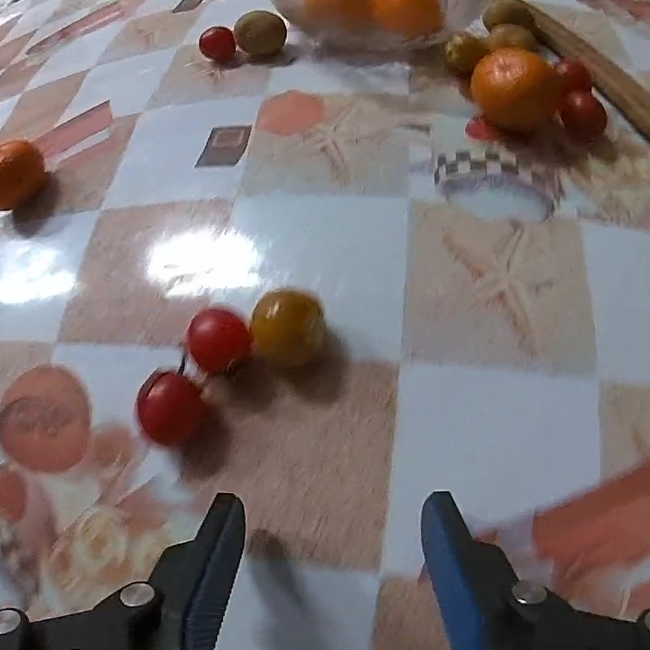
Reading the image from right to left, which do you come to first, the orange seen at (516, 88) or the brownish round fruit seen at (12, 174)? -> The orange.
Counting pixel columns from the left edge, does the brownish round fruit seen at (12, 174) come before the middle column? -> Yes.
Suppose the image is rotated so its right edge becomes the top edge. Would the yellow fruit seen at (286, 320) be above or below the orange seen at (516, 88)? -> Below.
